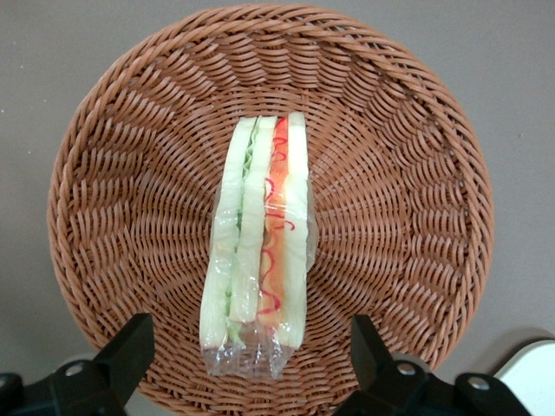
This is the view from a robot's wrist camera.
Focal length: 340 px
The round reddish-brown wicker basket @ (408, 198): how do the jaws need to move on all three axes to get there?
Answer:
You'd move 0.110 meters to the right, 0.047 meters up and 0.099 meters forward.
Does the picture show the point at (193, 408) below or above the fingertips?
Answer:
In the picture, the point at (193, 408) is below the fingertips.
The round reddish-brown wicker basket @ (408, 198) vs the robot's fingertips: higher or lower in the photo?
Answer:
The round reddish-brown wicker basket @ (408, 198) is higher in the photo.
